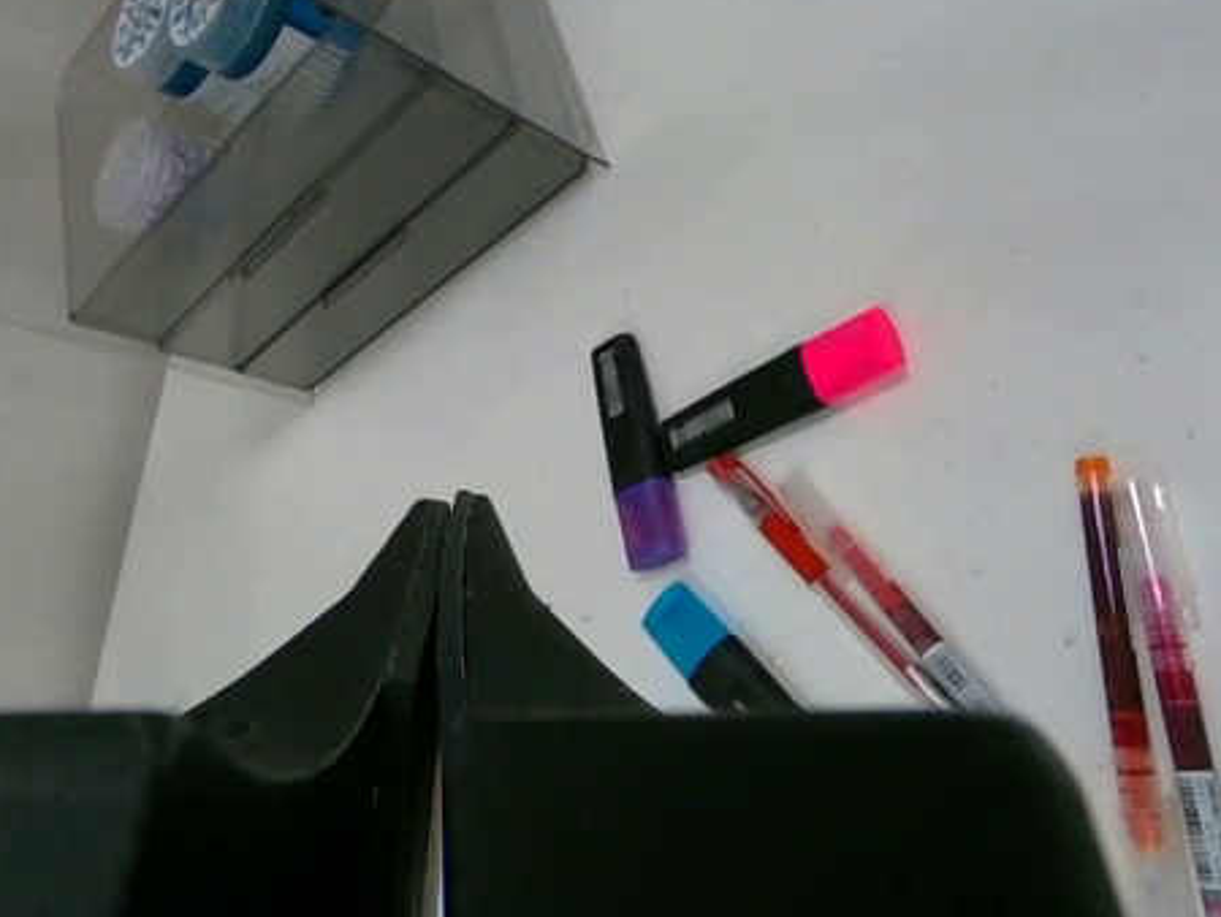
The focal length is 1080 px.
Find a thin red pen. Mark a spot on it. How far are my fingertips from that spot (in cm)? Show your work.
Where the fingertips would meet: pixel (456, 521), depth ≈ 14.9 cm
Thin red pen: pixel (1135, 774), depth ≈ 30.1 cm
Forward = object depth − fingertip depth = 30.1 − 14.9 = 15.2 cm
Right of the fingertips ≈ 18.7 cm
Down from the fingertips ≈ 9.2 cm
Distance = √(forward² + right² + down²) = √(15.2² + 18.7² + 9.2²) = 25.8 cm
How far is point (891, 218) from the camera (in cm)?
40.6
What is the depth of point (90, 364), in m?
0.819
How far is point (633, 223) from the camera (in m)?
0.503
